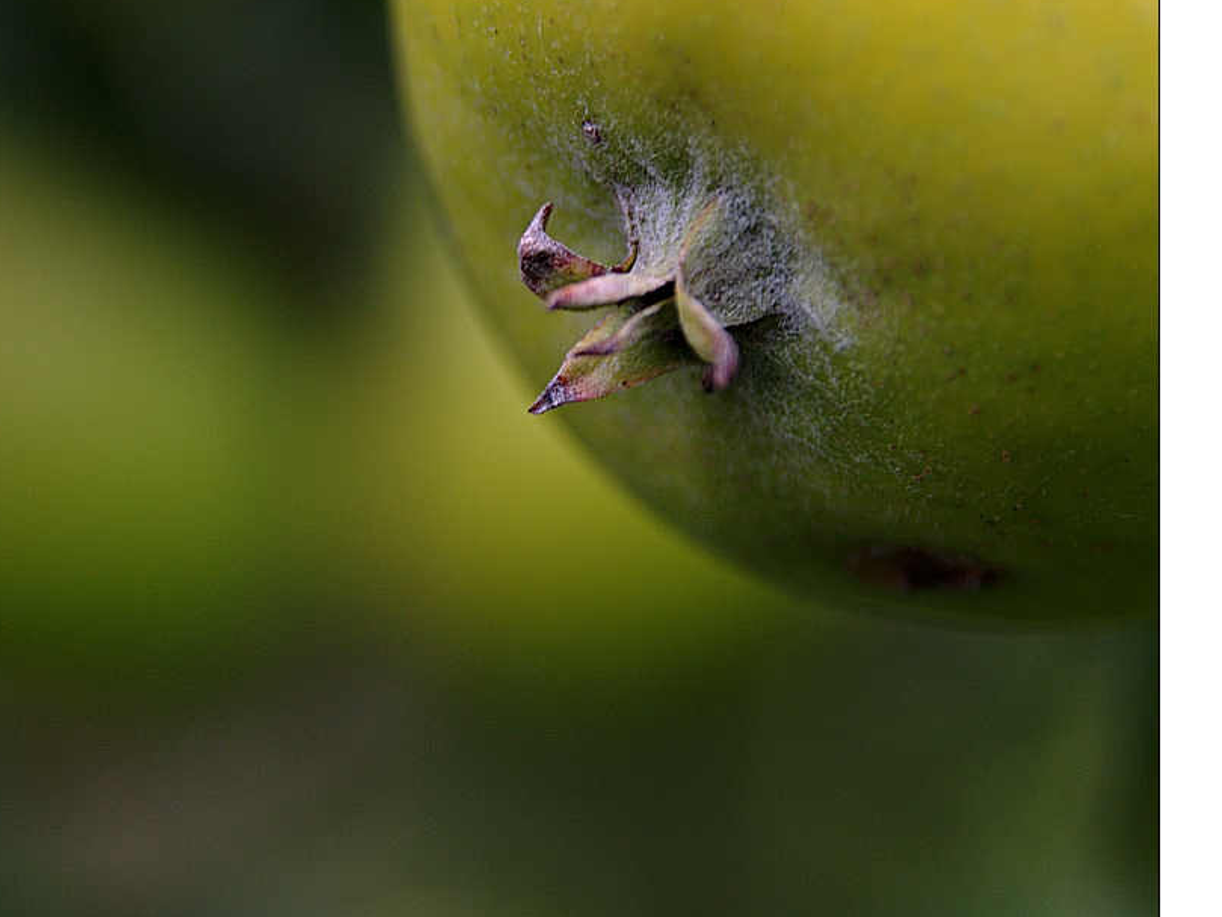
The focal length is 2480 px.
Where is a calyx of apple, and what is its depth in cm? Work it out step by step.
Position in the image: (659, 289)
Edge pixels: (532, 407), (780, 234)
Apparent size = sqrt((780 - 532)^2 + (407 - 234)^2) = 302 px
True size ≈ 1.7 cm
Depth = focal length * true size / apparent size = 2480 * 1.7 / 302 = 14.0 cm
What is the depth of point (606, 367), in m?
0.138
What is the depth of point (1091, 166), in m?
0.131
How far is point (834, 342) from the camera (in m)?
0.142
